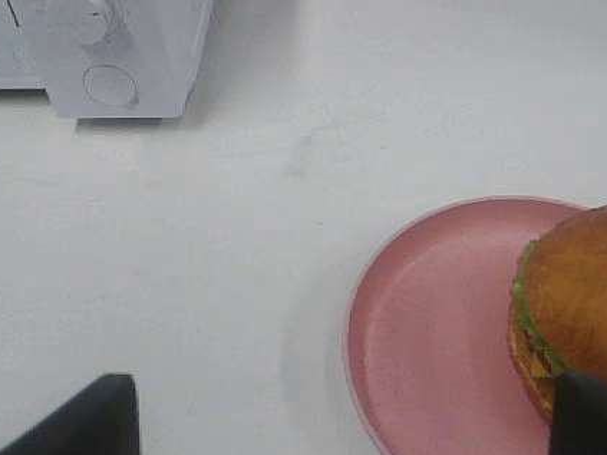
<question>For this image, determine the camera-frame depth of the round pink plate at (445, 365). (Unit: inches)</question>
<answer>Approximately 15.4 inches.</answer>
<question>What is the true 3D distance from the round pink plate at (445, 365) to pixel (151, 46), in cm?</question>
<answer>Around 28.2 centimeters.</answer>
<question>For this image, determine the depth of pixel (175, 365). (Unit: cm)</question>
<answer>Looks like 41.2 centimeters.</answer>
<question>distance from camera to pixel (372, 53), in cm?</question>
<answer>Roughly 59.9 centimeters.</answer>
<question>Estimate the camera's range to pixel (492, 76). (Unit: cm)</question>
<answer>Somewhere near 57.0 centimeters.</answer>
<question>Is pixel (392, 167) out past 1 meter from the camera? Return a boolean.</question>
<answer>false</answer>
